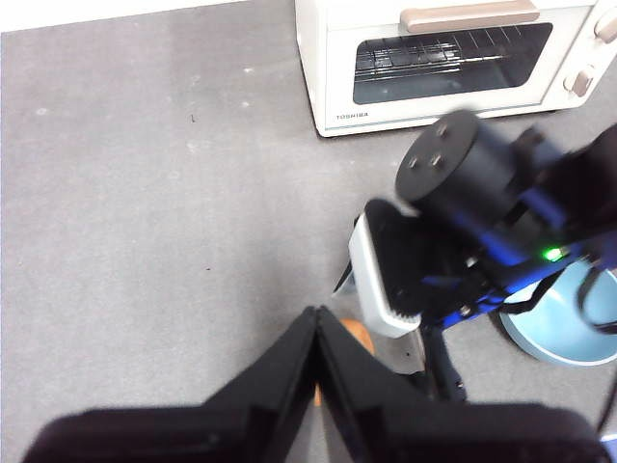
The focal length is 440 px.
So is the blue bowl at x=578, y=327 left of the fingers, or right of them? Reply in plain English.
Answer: I'm going with right.
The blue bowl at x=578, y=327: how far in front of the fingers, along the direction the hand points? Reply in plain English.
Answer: I'd say 0.271 m.
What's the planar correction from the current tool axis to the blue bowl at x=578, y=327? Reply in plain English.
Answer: Move the gripper 0.260 m right and 0.170 m down.
